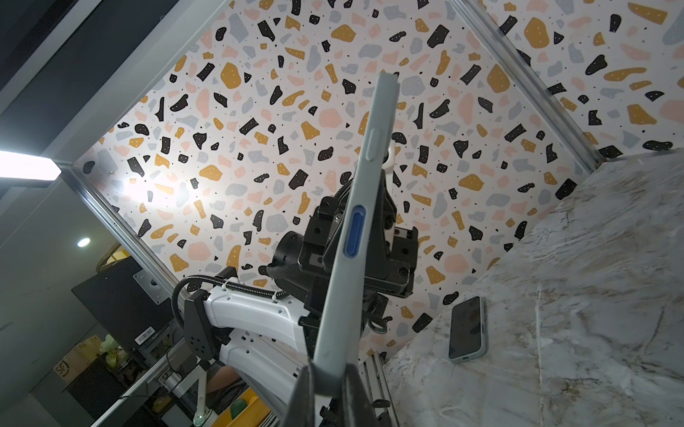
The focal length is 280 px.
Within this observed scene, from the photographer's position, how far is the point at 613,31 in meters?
0.54

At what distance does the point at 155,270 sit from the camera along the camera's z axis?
2.382ft

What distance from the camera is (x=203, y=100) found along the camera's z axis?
0.76 metres

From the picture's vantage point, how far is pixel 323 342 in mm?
93

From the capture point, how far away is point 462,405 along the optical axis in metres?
0.45

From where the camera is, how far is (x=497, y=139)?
29.86 inches

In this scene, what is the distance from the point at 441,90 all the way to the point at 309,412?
2.682ft

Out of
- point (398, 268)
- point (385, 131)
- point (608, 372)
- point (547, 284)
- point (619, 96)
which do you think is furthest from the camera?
point (619, 96)

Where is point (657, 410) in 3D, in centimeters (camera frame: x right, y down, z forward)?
(32.1, 18.9, 29.5)

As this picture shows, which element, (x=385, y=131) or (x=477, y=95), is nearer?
(x=385, y=131)

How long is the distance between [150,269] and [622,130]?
118.7cm

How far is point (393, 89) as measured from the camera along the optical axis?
0.15 meters

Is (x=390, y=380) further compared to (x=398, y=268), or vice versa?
(x=390, y=380)

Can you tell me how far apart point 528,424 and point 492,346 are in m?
0.14

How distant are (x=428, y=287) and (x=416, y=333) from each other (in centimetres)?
12.3

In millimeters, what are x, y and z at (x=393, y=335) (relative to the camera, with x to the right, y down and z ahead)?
(141, 318, 765)

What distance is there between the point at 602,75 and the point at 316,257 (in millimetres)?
728

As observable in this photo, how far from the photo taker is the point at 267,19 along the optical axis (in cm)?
75.8

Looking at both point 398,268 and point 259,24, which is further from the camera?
point 259,24

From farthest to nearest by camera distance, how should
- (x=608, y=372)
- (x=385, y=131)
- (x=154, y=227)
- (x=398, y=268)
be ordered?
(x=154, y=227), (x=608, y=372), (x=398, y=268), (x=385, y=131)

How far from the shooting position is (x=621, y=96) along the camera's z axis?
603mm

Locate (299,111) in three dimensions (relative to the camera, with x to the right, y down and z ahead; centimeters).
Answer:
(-11.8, -26.0, 76.2)

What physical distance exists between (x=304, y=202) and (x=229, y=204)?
0.21m
